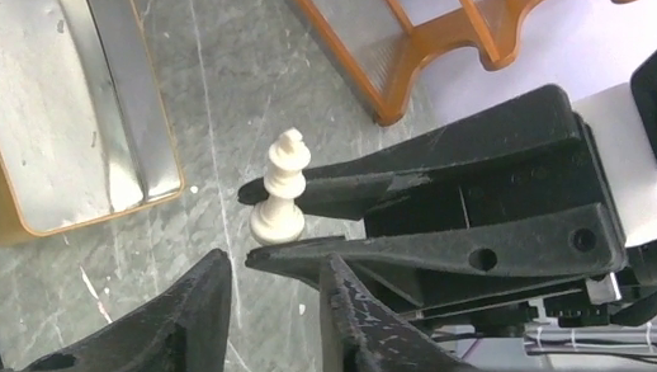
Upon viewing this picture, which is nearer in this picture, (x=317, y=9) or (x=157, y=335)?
(x=157, y=335)

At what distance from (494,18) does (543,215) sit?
1.670 ft

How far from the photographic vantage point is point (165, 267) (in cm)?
40.4

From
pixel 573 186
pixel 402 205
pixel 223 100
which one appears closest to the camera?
pixel 573 186

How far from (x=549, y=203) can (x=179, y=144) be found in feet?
1.013

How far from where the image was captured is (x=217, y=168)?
46.4cm

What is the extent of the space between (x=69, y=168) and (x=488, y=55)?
17.69 inches

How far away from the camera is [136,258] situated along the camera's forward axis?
385 millimetres

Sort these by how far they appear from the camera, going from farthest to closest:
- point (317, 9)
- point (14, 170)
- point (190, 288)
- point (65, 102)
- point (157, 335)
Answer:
point (317, 9) → point (65, 102) → point (14, 170) → point (190, 288) → point (157, 335)

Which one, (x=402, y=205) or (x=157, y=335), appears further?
(x=402, y=205)

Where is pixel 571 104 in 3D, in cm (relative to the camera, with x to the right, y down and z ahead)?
(9.2, -3.1, 21.3)

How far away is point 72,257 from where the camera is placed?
1.142 ft

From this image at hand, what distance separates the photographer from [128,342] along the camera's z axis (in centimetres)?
8.1

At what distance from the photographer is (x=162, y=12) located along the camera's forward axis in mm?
448

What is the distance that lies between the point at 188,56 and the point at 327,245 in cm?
32.7

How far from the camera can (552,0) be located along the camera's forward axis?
752 millimetres

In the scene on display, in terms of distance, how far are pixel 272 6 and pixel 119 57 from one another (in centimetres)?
22.6

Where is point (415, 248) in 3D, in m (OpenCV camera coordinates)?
(0.029, 0.021, 0.189)

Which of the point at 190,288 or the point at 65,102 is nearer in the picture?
the point at 190,288

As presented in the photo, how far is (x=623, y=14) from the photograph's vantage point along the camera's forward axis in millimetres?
721

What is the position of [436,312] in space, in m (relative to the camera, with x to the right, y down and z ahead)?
(0.045, 0.053, 0.232)

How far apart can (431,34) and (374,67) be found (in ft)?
0.317

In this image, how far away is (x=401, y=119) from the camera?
743mm
